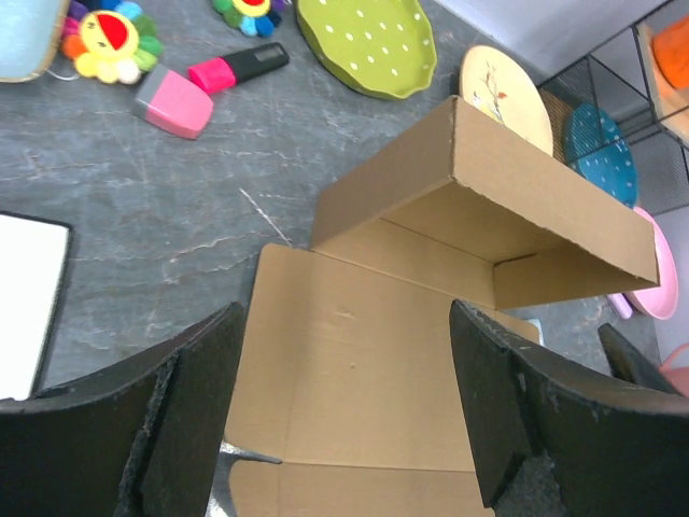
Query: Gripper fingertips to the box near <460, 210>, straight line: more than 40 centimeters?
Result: nope
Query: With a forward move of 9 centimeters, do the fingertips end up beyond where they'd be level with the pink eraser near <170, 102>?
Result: nope
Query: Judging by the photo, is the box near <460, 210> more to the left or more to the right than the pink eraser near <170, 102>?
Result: right
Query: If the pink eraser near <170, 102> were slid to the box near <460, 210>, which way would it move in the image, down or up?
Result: down
